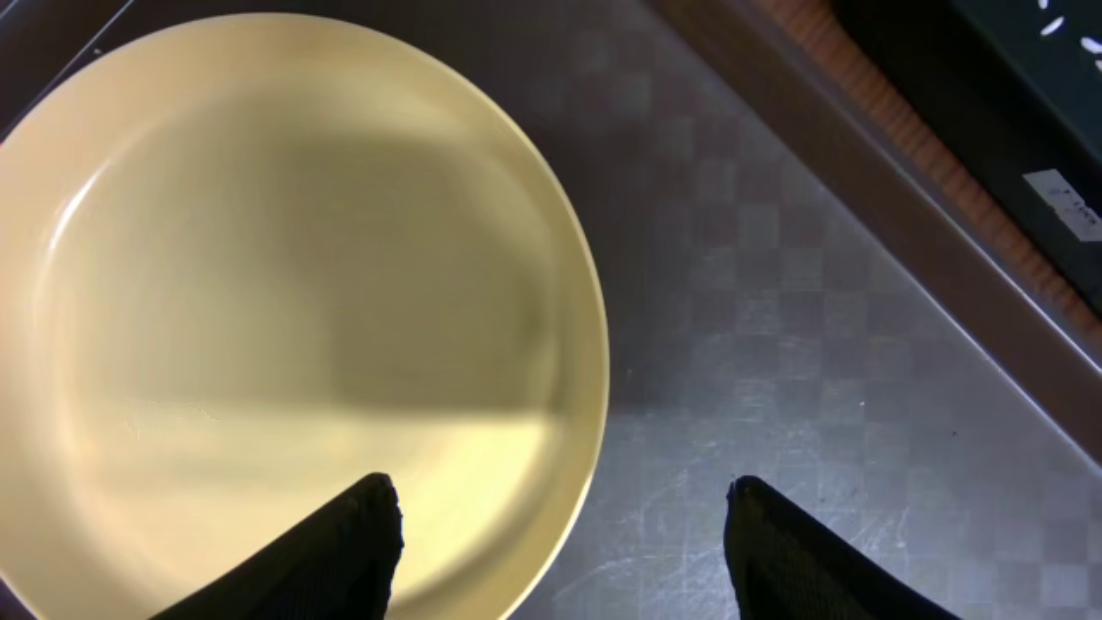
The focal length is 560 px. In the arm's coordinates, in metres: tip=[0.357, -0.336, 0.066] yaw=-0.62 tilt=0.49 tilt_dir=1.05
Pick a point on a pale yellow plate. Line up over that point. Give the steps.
Pale yellow plate: pixel (303, 312)
Spot straight below the gripper: (563, 435)
Gap right in the image: about -0.080 m
Gap up in the image: about 0.034 m
Image right, in the arm's axes = (cos(yaw), sin(yaw)) = (cos(-0.62), sin(-0.62)) = (0.814, -0.581)
Image up, in the arm's axes = (-sin(yaw), cos(yaw)) = (0.581, 0.814)
Move = gap right * image right + gap up * image up = -0.080 * (0.814, -0.581) + 0.034 * (0.581, 0.814) = (-0.045, 0.074) m
New position = tip + move = (0.357, -0.336) + (-0.045, 0.074) = (0.312, -0.262) m
Length of the move = sqrt((-0.045)^2 + 0.074^2) = 0.087 m
Lined up to begin with (within 0.02 m)? 0.087 >= 0.02, so no
